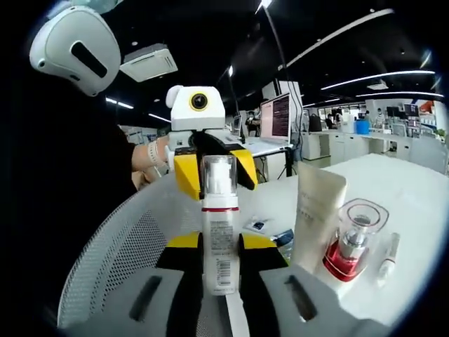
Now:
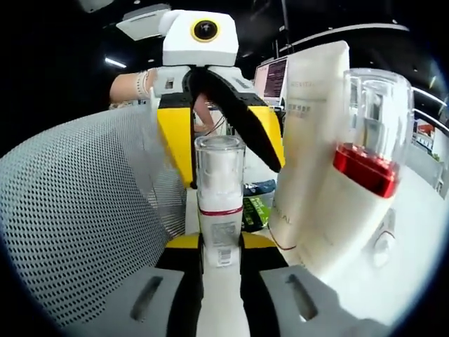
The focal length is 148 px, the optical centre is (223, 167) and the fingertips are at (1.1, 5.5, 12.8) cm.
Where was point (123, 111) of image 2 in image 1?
[151, 188]
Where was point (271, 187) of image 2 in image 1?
[290, 237]
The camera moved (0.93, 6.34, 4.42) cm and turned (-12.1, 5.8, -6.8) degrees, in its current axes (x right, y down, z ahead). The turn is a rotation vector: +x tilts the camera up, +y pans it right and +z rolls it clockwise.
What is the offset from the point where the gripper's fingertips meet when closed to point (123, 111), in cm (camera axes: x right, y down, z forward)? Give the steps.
In image 1: (151, 188)
Lens distortion: too large to triangulate
Depth ≈ 19.5 cm
Right of the camera ≈ -16.9 cm
Down from the camera ≈ -9.5 cm
Offset = (right, down, depth) − fingertips = (-16.9, -9.5, 19.5) − (1.1, 5.5, 12.8) = (-18.0, -15.0, 6.7) cm
Would the fingertips close on that exact spot? no
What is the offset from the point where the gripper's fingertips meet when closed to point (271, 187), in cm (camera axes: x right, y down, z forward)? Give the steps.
In image 1: (290, 237)
Lens distortion: too large to triangulate
Depth ≈ 24.8 cm
Right of the camera ≈ 8.4 cm
Down from the camera ≈ 3.5 cm
Offset = (right, down, depth) − fingertips = (8.4, 3.5, 24.8) − (1.1, 5.5, 12.8) = (7.3, -2.0, 12.0) cm
Would the fingertips close on that exact spot? no
